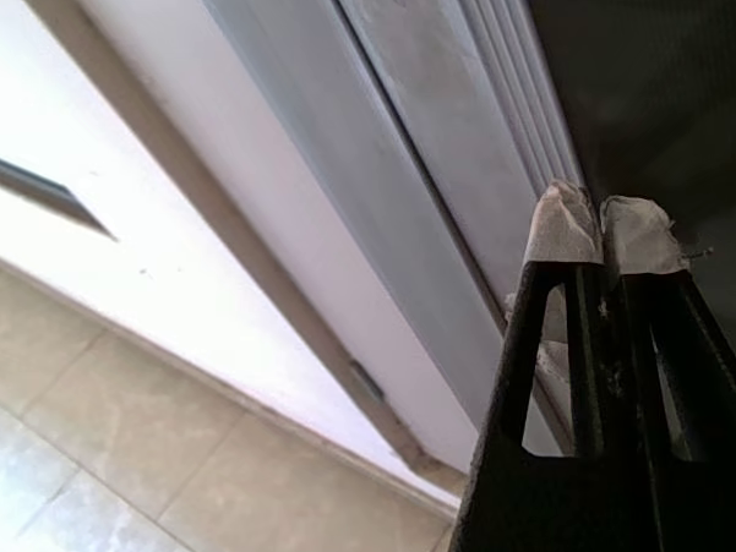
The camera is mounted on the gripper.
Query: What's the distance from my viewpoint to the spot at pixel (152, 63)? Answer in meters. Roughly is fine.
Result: 0.72 meters.
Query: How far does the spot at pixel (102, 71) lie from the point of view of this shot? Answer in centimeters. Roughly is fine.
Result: 76 centimeters.
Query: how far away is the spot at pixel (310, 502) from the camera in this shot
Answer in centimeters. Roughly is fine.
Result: 167 centimeters.
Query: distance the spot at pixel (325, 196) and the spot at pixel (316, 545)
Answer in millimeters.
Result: 1077 millimeters.
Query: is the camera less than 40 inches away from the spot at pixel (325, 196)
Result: Yes.
